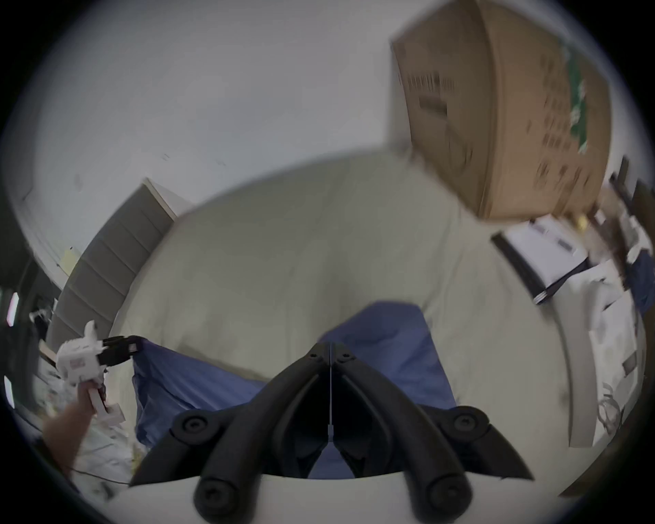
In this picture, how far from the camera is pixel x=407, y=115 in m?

That's 0.634 m.

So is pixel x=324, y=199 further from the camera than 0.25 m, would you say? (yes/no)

yes

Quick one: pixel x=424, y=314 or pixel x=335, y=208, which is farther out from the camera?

It's pixel x=335, y=208.

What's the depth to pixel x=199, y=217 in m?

0.797 m from the camera.

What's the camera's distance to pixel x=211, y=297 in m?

Depth: 0.405 m.

